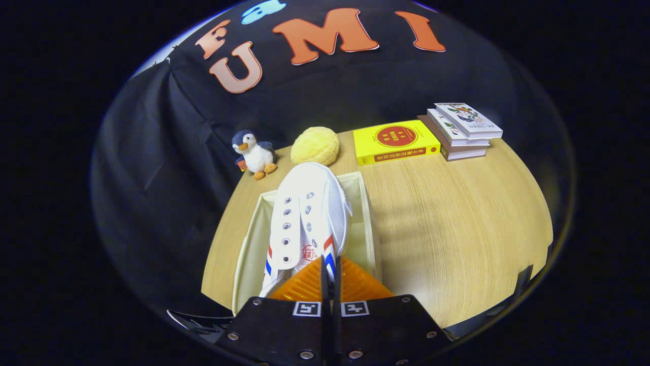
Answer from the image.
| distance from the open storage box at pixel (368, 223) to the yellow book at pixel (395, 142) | 384 millimeters |
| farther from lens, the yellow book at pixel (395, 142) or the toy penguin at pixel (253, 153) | the toy penguin |
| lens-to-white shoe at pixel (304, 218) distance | 157 millimeters |
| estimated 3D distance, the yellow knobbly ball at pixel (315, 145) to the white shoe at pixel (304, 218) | 368 millimeters |
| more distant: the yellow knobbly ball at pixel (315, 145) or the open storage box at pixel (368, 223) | the yellow knobbly ball |
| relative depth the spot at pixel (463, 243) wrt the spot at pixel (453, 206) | -67 millimeters |
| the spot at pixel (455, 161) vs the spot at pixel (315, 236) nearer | the spot at pixel (315, 236) |
